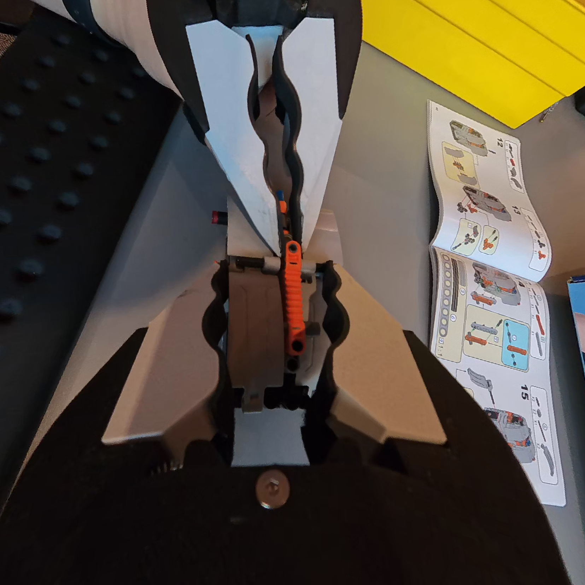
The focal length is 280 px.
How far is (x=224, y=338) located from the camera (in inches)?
5.33

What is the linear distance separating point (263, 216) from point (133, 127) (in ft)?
0.403

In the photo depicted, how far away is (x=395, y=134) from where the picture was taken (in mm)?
288

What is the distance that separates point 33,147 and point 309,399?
0.205 meters

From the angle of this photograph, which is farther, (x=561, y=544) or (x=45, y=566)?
(x=561, y=544)

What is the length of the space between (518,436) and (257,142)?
28.5 centimetres

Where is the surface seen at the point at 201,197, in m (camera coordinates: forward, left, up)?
(0.201, 0.067, 0.069)

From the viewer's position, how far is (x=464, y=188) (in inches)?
11.22

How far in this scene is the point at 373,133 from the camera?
0.278 meters

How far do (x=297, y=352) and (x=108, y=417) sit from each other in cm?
7.8

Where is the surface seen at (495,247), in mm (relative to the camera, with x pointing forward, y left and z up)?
(270, -182, 42)

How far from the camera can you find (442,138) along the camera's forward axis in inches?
12.08

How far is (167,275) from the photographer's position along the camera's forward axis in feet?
0.586

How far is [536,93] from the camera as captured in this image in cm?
31.5

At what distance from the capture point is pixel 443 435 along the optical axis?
6.5 centimetres

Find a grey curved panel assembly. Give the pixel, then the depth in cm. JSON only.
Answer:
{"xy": [255, 322], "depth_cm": 12.6}

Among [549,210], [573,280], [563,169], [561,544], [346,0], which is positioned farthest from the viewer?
[563,169]

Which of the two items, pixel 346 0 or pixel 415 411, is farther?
pixel 346 0
